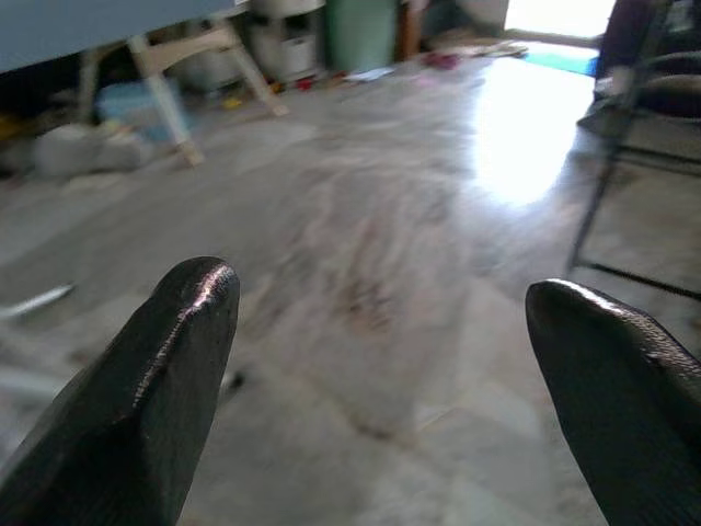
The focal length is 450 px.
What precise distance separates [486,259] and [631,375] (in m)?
1.143

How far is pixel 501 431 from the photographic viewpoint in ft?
2.715

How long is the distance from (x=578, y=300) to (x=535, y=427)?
862 mm

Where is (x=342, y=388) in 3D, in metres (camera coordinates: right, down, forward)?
(-0.024, 0.252, 0.882)

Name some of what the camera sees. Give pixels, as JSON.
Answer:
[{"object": "white high chair", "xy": [162, 55]}]

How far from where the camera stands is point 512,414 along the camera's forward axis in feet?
2.781

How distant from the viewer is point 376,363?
0.922 meters

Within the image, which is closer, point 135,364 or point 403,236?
point 135,364

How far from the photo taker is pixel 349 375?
2.965ft

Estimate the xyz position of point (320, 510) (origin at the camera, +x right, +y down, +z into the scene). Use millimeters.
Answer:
(-58, 422, 750)

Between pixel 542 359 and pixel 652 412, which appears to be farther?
pixel 542 359

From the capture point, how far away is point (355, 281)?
1102 millimetres

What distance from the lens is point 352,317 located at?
1015 millimetres

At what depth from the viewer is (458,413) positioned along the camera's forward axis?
848 millimetres

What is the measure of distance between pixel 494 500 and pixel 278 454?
38.4 cm

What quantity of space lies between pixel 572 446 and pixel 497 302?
3.311 ft

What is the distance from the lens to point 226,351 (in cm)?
9.6

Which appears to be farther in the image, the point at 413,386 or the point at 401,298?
the point at 401,298
